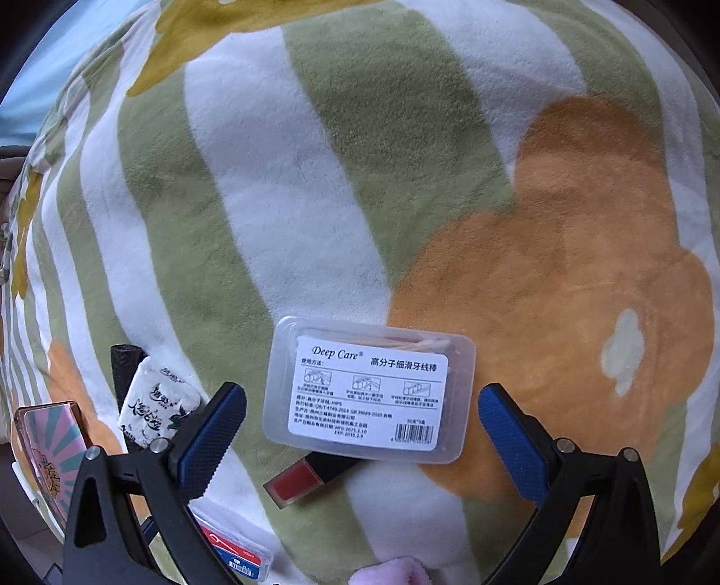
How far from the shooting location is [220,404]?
0.09 metres

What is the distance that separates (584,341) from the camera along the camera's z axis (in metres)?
0.11

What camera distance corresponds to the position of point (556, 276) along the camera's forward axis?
0.355 feet

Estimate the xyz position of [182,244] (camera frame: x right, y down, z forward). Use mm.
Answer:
(-101, -36, 131)

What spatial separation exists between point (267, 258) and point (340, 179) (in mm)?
50

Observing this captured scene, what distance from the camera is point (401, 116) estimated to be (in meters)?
0.10

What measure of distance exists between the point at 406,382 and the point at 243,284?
3.61 inches

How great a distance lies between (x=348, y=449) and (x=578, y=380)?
0.401ft

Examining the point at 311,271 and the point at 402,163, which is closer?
the point at 402,163

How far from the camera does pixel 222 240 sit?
127 mm

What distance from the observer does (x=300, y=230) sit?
0.395 ft

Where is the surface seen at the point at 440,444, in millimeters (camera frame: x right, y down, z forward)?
(33, 56, 99)

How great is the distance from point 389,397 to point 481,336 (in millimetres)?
56

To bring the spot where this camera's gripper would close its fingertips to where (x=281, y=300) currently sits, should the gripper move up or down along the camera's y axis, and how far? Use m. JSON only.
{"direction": "up", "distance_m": 0.040}

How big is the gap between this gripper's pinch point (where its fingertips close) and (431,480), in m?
0.07

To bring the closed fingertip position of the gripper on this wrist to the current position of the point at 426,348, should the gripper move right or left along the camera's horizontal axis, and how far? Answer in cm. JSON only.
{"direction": "right", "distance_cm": 2.5}

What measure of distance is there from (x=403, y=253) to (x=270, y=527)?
0.21m

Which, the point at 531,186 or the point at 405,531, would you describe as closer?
the point at 531,186

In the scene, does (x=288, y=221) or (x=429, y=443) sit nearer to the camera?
(x=429, y=443)

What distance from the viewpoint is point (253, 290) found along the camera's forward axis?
131mm

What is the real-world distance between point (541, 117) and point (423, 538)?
244 mm

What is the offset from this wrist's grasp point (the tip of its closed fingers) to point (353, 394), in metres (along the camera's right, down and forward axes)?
(-0.004, -0.003, -0.027)

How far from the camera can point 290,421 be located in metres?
0.10

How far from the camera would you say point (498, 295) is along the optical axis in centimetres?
11.7

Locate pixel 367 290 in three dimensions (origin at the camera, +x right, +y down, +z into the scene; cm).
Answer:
(0.3, -0.8, 12.5)
